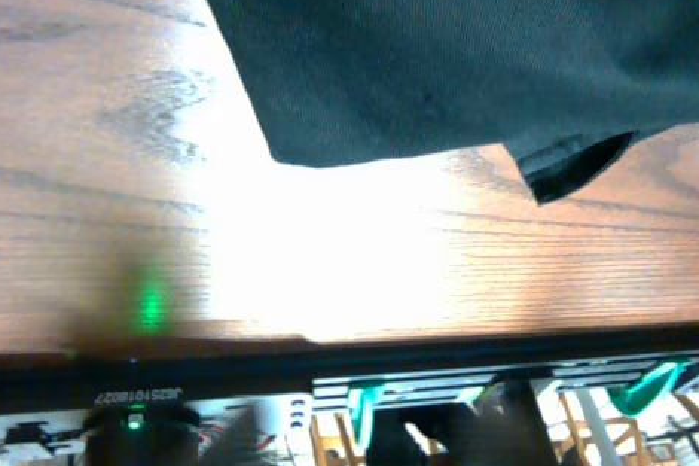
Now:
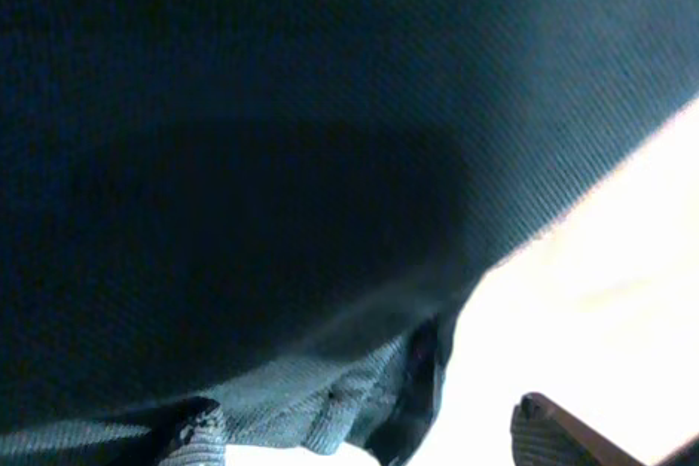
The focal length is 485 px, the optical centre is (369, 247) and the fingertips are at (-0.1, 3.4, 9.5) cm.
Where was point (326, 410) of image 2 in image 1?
[552, 148]
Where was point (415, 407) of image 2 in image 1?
[572, 177]
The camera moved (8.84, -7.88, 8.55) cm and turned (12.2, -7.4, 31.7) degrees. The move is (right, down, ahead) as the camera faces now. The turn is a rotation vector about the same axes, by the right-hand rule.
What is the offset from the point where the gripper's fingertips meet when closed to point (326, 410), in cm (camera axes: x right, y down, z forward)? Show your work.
Match in image 1: (552, 148)
Lens distortion: small
Corrected for the turn = (552, 148) rotated by (-12.2, 7.4, -31.7) degrees = (561, 147)
Shift in y = 147 − 410 = -263 px
Pixels from centre = 147 − 247 = -100 px
Depth = (focal length × move down − pixels from centre × move ahead) / shift = (485 × (-7.88) − (-100) × 8.55) / (-263) = (-3821.8 − (-855)) / (-263) = -2966.8 / (-263) = 11.3 cm
Right of the camera = (x − centre x) × depth / focal length = (326 − 369) × 11.3 / 485 = -1.0 cm
Down from the camera = (y − centre y) × depth / focal length = (410 − 247) × 11.3 / 485 = 3.8 cm
From the fingertips = (right, down, depth) − fingertips = (-1.0, 3.8, 11.3) − (-0.1, 3.4, 9.5) = (-0.9, 0.4, 1.8) cm
Would the fingertips close on that exact spot? maybe
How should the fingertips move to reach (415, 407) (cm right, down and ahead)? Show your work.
Match in image 1: (572, 177)
Lens distortion: small
Corrected for the turn = (572, 177) rotated by (-12.2, 7.4, -31.7) degrees = (597, 159)
Shift in y = 159 − 407 = -248 px
Pixels from centre = 159 − 247 = -88 px
Depth = (focal length × move down − pixels from centre × move ahead) / shift = (485 × (-7.88) − (-88) × 8.55) / (-248) = (-3821.8 − (-752.4)) / (-248) = -3069.4 / (-248) = 12.4 cm
Right of the camera = (x − centre x) × depth / focal length = (415 − 369) × 12.4 / 485 = 1.2 cm
Down from the camera = (y − centre y) × depth / focal length = (407 − 247) × 12.4 / 485 = 4.1 cm
From the fingertips = (right, down, depth) − fingertips = (1.2, 4.1, 12.4) − (-0.1, 3.4, 9.5) = (1.3, 0.7, 2.9) cm
Would the fingertips close on that exact spot? no
